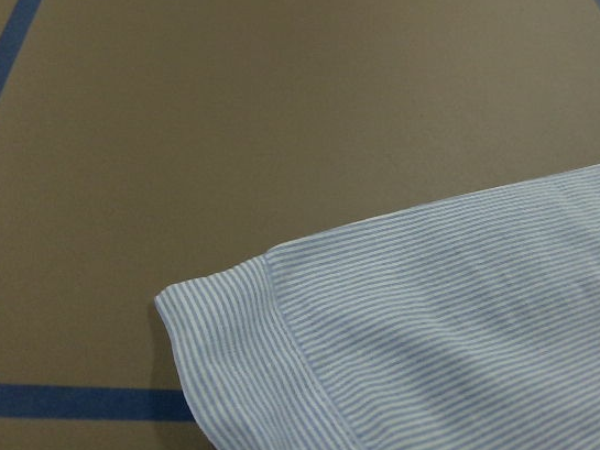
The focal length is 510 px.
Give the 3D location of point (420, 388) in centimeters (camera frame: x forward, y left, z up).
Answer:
(18.3, -4.3, -5.9)

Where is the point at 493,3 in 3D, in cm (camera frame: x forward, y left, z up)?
(37.0, -14.0, 16.0)

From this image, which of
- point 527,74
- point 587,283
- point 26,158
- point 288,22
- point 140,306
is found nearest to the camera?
point 140,306

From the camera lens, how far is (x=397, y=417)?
172 mm

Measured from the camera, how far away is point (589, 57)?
360mm

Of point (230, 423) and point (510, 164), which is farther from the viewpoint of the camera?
point (510, 164)

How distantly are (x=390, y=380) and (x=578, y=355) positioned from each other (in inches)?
3.49

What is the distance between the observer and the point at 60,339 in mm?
168

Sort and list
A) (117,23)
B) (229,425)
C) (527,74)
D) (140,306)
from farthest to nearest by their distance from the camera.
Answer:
(527,74) > (117,23) > (140,306) > (229,425)

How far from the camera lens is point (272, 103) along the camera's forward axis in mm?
255

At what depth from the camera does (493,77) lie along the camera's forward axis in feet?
1.037

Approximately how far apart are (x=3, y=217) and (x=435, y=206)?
7.09 inches

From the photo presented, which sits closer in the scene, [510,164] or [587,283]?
[587,283]

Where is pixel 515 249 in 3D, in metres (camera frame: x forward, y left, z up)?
(0.237, -0.100, -0.011)

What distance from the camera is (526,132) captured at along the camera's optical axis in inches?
11.55

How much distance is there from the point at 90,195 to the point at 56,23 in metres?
0.105

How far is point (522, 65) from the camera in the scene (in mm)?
332

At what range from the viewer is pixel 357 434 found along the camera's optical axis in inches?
6.46

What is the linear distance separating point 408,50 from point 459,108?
51 mm

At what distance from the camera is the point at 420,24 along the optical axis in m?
0.330

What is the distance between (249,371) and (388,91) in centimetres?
17.9

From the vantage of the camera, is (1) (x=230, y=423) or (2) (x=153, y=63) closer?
(1) (x=230, y=423)

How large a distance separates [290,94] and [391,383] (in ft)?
0.499
